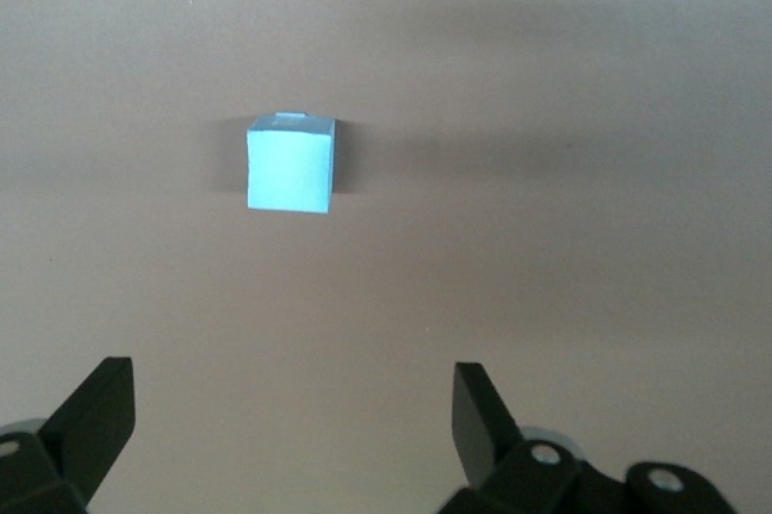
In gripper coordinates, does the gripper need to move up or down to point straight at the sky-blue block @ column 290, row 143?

up

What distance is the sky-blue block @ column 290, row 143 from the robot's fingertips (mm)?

240

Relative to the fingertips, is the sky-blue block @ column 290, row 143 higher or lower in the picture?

higher

